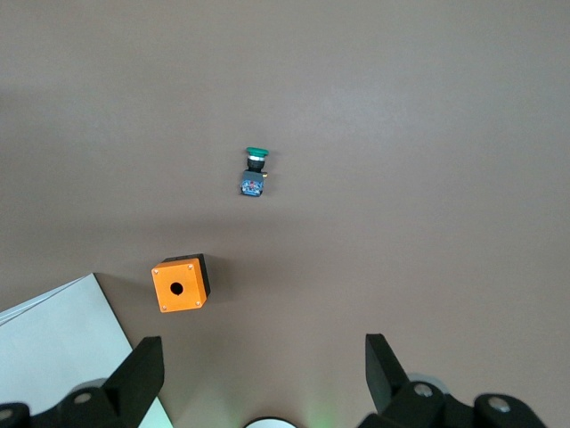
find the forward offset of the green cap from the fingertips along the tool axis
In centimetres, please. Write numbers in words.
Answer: Forty-two centimetres
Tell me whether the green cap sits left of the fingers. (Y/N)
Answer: Y
